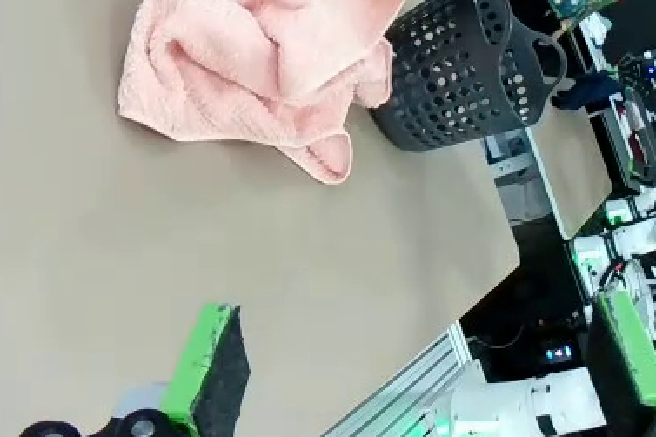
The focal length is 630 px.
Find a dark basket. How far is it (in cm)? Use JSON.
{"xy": [468, 80], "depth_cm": 81.2}
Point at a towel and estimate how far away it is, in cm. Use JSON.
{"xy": [256, 42], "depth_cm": 59.2}
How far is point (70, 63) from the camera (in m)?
0.467
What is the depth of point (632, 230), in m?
2.097
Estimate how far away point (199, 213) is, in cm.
54.9
